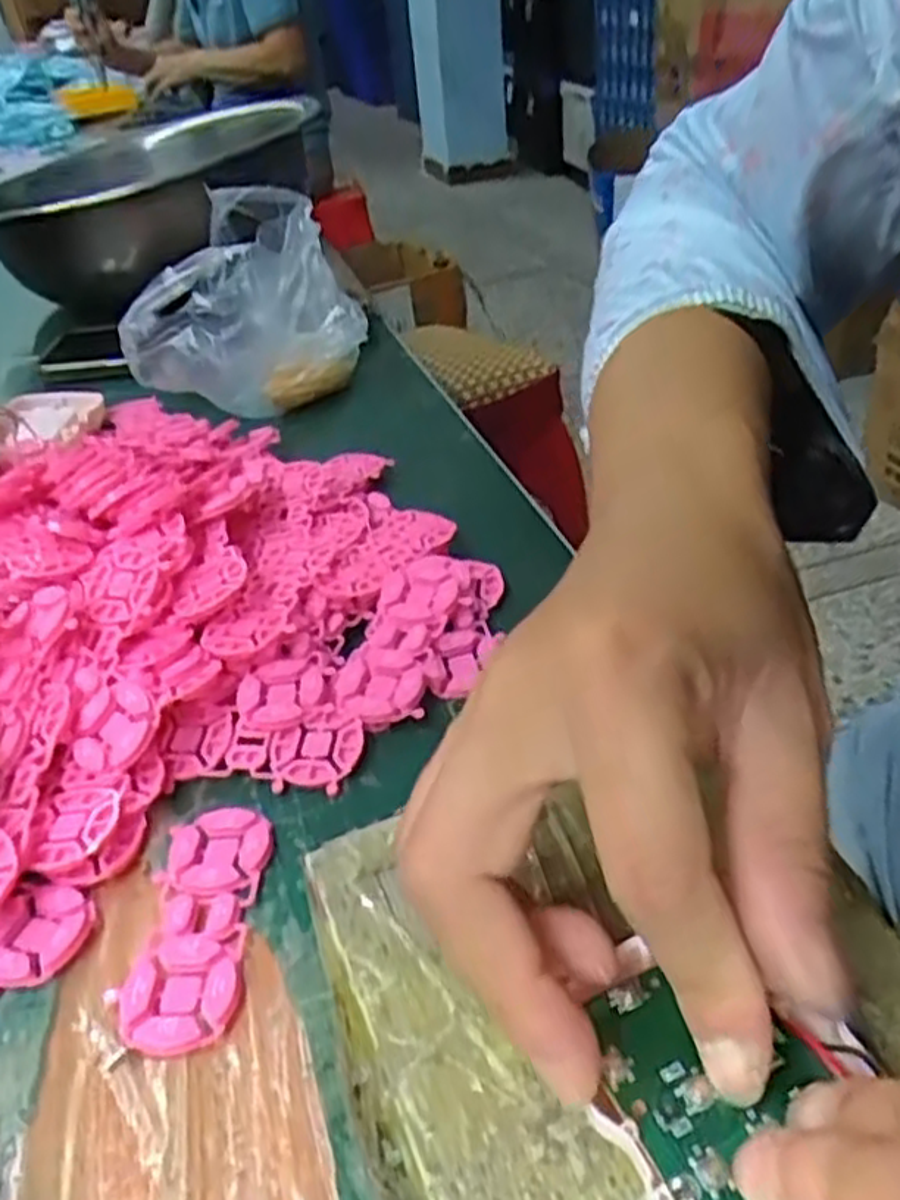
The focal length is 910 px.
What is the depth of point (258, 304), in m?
0.511
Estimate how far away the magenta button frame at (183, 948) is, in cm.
25.9
